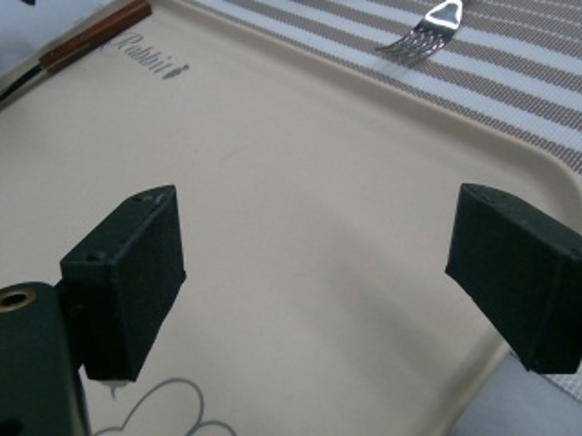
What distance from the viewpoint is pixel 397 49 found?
0.234m

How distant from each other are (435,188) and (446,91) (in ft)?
0.217

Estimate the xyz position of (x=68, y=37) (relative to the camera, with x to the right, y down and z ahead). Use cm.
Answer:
(-17.9, -14.6, 31.5)

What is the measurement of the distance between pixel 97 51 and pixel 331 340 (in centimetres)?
29.8

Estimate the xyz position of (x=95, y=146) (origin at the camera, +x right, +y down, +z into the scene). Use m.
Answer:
(-0.123, -0.045, 0.247)

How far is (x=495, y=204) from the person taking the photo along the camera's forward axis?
0.088 metres

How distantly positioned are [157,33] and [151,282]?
283 millimetres

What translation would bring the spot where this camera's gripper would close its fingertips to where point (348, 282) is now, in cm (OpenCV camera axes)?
(1.5, 1.9, 4.6)

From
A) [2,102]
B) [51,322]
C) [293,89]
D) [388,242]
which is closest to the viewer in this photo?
[51,322]

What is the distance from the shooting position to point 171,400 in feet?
0.489

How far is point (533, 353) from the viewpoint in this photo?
0.076 metres

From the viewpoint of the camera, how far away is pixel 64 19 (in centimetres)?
36.8

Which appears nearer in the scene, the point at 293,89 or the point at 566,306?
the point at 566,306

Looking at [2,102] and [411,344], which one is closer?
[411,344]

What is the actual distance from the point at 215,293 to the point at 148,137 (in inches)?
4.74

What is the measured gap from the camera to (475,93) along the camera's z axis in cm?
20.2

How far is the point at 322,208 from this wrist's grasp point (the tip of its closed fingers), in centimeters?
7.0

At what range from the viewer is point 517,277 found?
80 mm

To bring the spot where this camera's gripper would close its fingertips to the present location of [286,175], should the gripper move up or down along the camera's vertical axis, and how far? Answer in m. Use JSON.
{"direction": "up", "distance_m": 0.028}

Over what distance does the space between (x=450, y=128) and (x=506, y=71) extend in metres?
0.057

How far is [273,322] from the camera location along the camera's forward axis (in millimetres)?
157

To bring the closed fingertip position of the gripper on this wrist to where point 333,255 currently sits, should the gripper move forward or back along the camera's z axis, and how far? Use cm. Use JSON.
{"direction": "forward", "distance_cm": 5.4}

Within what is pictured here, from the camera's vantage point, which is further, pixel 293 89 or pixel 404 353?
pixel 293 89

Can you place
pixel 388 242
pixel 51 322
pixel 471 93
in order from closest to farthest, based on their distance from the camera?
1. pixel 51 322
2. pixel 388 242
3. pixel 471 93

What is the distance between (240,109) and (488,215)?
17.3 centimetres

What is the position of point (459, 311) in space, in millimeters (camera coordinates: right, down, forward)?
(61, 34, 142)

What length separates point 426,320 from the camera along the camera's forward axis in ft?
0.472
